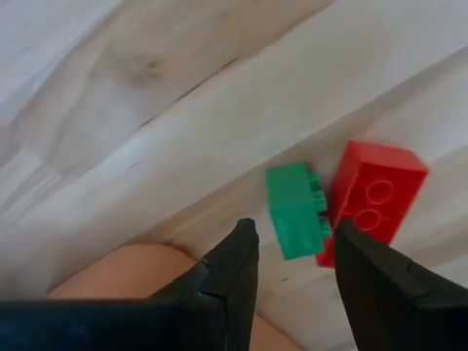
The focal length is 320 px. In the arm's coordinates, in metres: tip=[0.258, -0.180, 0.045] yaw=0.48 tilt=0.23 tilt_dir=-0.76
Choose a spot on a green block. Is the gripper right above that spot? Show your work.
Green block: pixel (296, 199)
Going straight down, the gripper lands at: (286, 185)
Offset right in the picture: about 0.004 m
Offset up in the picture: about -0.003 m
Picture right, in the arm's axes = (cos(yaw), sin(yaw)) = (cos(0.48), sin(0.48)) = (0.887, 0.462)
Picture up, in the arm's axes = (-sin(yaw), cos(yaw)) = (-0.462, 0.887)
Move = offset right * picture right + offset up * picture up = 0.004 * (0.887, 0.462) + (-0.003) * (-0.462, 0.887) = (0.005, -0.001) m
Target = tip + move = (0.258, -0.180) + (0.005, -0.001) = (0.263, -0.181) m
Length of the move = sqrt(0.005^2 + (-0.001)^2) = 0.005 m
Lined up (within 0.02 m)? 0.005 < 0.02, so yes
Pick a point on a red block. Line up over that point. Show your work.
Red block: pixel (383, 171)
Going straight down, the gripper lands at: (286, 185)
Offset right in the picture: about 0.041 m
Offset up in the picture: about 0.006 m
Picture right, in the arm's axes = (cos(yaw), sin(yaw)) = (cos(0.48), sin(0.48)) = (0.887, 0.462)
Picture up, in the arm's axes = (-sin(yaw), cos(yaw)) = (-0.462, 0.887)
Move = offset right * picture right + offset up * picture up = 0.041 * (0.887, 0.462) + 0.006 * (-0.462, 0.887) = (0.034, 0.024) m
Target = tip + move = (0.258, -0.180) + (0.034, 0.024) = (0.292, -0.156) m
Length of the move = sqrt(0.034^2 + 0.024^2) = 0.042 m
Lined up to begin with (within 0.02 m)? 0.042 >= 0.02, so no
